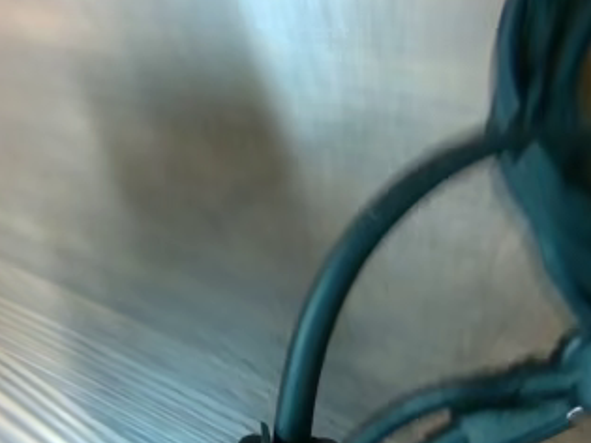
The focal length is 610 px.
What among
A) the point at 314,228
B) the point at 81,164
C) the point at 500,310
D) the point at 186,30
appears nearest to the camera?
the point at 500,310

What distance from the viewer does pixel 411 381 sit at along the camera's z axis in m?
0.152

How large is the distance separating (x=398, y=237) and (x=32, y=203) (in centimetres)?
14.6

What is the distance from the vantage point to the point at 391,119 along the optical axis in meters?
0.159

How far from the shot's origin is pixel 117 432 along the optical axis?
201 millimetres

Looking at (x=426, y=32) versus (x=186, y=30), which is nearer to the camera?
(x=426, y=32)

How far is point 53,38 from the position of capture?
0.749 ft

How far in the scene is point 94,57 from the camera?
21.7 centimetres

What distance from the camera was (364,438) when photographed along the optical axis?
15.5 cm

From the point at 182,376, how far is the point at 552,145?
125 millimetres

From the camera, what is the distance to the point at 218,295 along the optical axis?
0.601ft

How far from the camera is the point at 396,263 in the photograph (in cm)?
15.6

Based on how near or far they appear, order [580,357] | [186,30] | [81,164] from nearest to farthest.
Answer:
1. [580,357]
2. [186,30]
3. [81,164]

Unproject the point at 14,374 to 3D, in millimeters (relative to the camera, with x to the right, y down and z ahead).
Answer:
(-108, 59, 230)

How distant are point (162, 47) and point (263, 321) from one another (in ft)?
0.314

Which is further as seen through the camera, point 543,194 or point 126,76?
point 126,76

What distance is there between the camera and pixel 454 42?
5.98 inches

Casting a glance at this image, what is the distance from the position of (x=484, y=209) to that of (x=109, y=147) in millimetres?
129

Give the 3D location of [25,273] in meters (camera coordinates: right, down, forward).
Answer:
(-0.103, 0.020, 0.229)

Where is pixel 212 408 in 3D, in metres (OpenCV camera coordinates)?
(-0.025, 0.057, 0.182)

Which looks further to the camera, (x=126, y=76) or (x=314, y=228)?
(x=126, y=76)

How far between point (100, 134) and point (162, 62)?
0.035m

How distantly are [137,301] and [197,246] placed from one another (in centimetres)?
3.1
